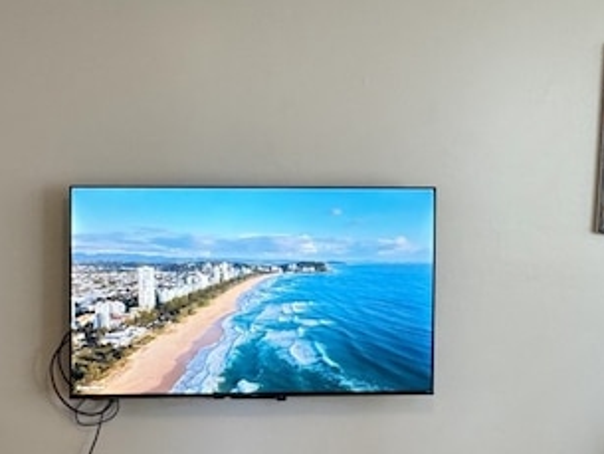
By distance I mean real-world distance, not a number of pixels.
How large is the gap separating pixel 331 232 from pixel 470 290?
1.72 feet

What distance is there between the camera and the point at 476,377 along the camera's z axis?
2.68m

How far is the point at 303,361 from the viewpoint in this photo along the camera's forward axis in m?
2.43

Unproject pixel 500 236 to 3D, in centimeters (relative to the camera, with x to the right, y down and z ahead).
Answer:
(62, 3, 266)

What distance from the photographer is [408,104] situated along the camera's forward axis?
257 centimetres

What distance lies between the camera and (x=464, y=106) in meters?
2.61

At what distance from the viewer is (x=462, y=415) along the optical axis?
268 centimetres

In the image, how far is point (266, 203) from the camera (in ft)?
7.86

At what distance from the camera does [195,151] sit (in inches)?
96.2

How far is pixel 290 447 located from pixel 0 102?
4.60 ft

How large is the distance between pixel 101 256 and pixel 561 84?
1543 millimetres

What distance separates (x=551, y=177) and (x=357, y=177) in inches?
24.7

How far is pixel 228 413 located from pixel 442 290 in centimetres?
78

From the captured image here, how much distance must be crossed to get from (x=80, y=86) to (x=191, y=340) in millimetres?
838

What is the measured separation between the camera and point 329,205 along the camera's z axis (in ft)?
7.98

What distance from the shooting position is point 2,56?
2313 millimetres

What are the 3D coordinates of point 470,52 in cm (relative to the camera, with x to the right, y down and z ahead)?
(52, -55, 260)

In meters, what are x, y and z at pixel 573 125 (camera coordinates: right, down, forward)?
(0.85, -0.33, 2.68)
